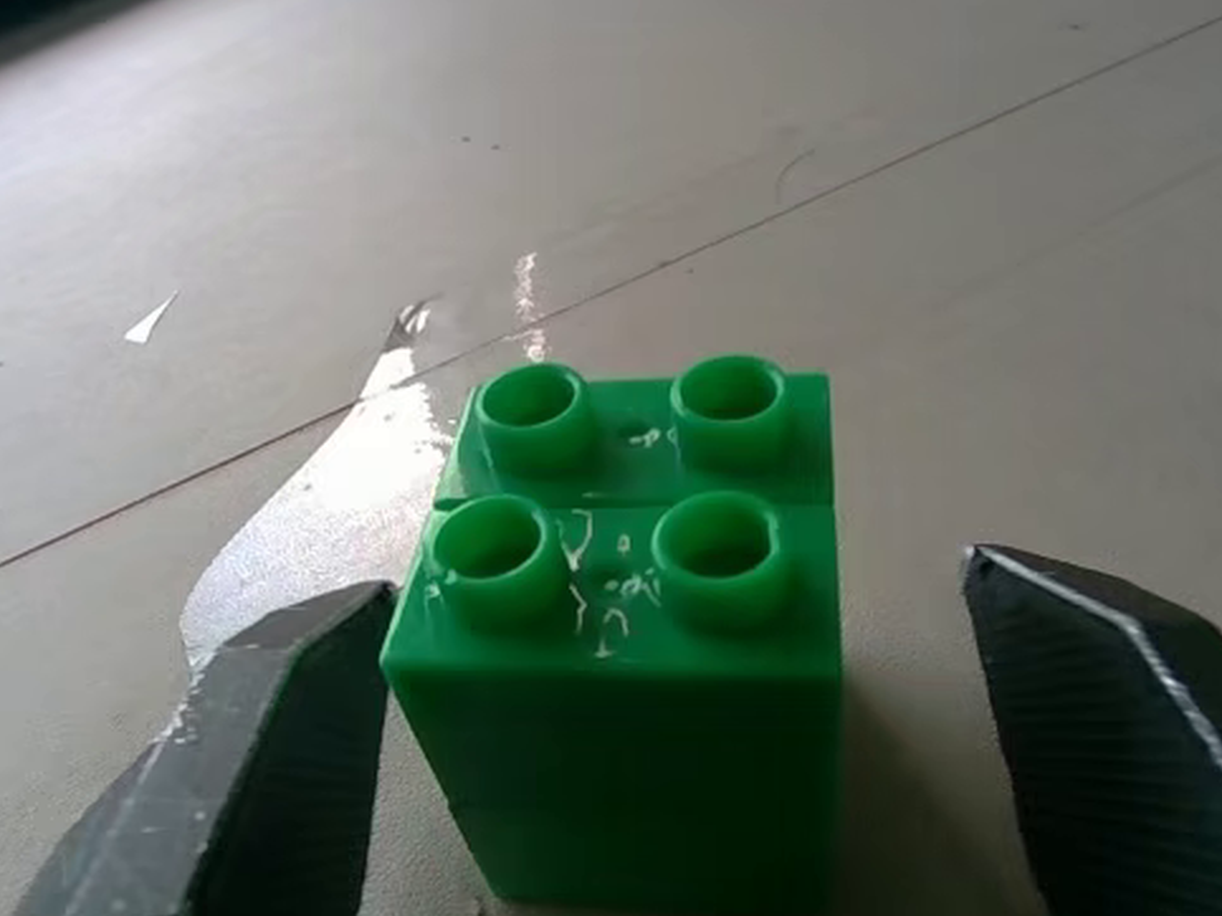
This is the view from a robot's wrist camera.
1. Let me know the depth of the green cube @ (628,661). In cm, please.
Around 7.4 centimetres.
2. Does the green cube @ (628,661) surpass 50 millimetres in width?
No
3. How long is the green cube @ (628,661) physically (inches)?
It's 2.0 inches long.
